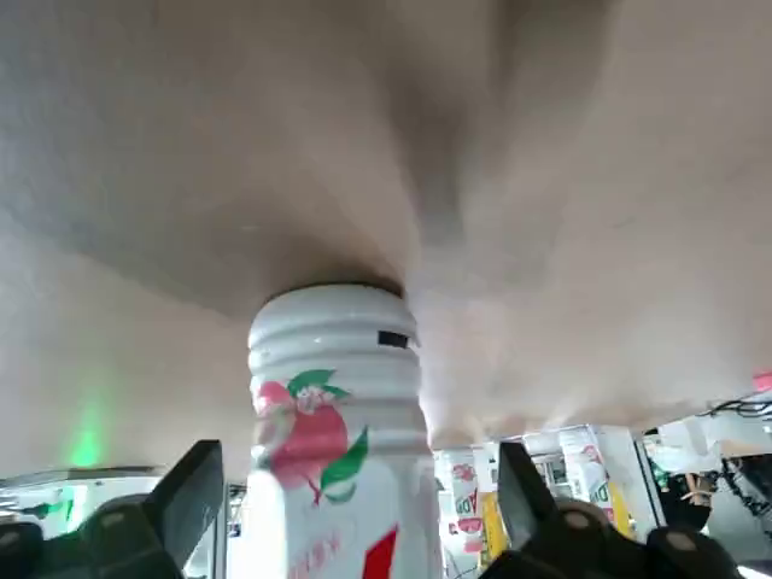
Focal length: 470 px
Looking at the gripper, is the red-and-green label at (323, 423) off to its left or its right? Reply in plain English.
With the gripper as reference, the red-and-green label at (323, 423) sits to the left.
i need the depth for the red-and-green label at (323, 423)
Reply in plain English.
The camera is separated from the red-and-green label at (323, 423) by 143mm.
